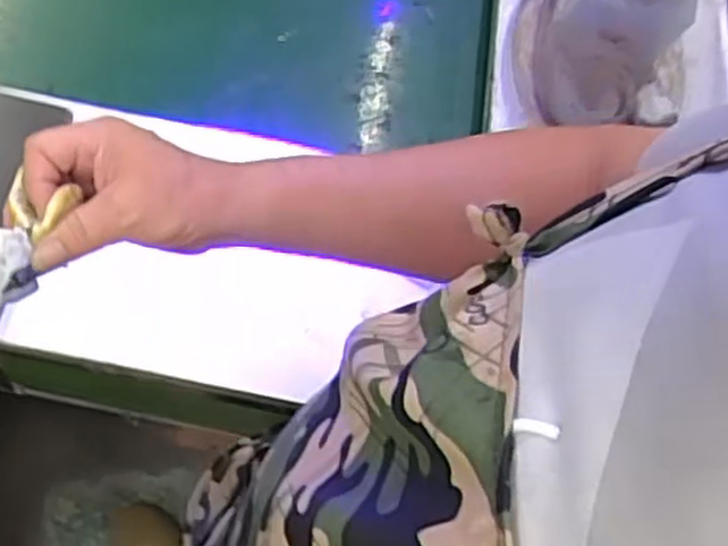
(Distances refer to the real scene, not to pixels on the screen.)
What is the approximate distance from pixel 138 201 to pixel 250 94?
48.8cm

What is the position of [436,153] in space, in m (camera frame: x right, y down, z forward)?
(0.041, -0.072, 0.497)

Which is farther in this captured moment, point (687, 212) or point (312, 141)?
point (312, 141)

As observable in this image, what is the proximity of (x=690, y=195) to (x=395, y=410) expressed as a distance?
12.9 cm

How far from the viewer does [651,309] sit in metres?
0.26

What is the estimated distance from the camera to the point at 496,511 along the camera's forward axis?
0.25m

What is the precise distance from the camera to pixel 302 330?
74.3 cm

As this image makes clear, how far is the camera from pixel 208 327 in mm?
724

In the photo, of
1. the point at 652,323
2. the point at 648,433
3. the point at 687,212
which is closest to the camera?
the point at 648,433

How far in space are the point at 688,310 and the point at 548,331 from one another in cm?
5.3

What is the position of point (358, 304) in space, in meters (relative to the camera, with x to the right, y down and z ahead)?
(-0.007, 0.027, 0.755)

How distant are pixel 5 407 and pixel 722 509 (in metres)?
1.25

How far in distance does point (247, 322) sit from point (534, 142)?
1.076 feet

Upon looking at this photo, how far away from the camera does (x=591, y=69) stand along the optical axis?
82.2 centimetres

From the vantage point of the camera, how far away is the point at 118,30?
85.6 centimetres

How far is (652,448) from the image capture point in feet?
0.74

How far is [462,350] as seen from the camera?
32.1 cm

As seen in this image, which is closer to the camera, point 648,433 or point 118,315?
point 648,433

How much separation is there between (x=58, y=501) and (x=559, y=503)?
4.203 feet

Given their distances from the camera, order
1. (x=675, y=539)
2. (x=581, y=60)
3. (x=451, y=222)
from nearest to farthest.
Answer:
1. (x=675, y=539)
2. (x=451, y=222)
3. (x=581, y=60)

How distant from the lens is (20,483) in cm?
130.7

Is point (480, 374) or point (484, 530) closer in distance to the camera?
point (484, 530)

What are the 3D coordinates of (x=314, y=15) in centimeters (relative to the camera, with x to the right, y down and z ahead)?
(-5.7, -29.6, 92.2)
